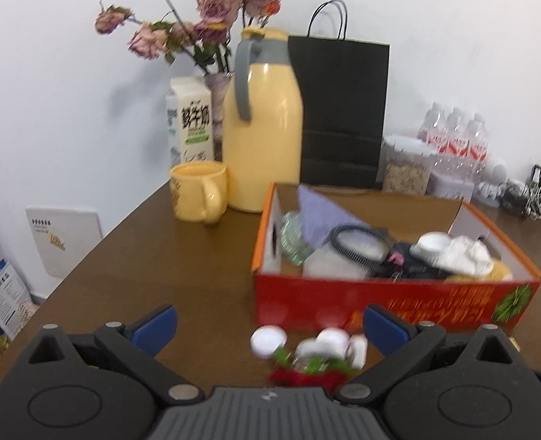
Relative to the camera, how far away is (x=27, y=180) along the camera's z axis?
0.841 meters

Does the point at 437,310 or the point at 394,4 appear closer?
the point at 437,310

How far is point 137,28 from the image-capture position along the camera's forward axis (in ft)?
1.981

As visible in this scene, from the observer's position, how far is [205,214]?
1.418 ft

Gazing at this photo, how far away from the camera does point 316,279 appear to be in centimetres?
23.1

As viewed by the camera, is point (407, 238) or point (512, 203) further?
point (512, 203)

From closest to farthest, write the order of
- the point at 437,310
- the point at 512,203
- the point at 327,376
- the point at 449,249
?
the point at 327,376 → the point at 437,310 → the point at 449,249 → the point at 512,203

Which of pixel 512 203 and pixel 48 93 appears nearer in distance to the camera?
pixel 512 203

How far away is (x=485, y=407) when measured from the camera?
0.136ft

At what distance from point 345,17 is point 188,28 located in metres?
0.356

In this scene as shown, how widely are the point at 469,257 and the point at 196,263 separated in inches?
13.25

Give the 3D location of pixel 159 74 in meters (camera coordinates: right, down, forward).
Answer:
(-0.288, -0.382, 0.659)

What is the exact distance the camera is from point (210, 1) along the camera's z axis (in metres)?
0.390

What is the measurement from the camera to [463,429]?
37 mm

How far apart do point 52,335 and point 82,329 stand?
23.0 centimetres

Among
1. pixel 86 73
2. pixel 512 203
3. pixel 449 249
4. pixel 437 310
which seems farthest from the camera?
pixel 86 73

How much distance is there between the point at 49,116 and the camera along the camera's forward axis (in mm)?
726

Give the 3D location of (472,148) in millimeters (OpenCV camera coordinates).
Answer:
(508, -185, 594)

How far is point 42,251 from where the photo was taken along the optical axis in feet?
3.185

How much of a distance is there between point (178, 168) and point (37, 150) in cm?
75.1

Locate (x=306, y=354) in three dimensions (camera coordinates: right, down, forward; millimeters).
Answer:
(28, 101, 204)

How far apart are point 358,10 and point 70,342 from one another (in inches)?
30.04

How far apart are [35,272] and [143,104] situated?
1.018 metres
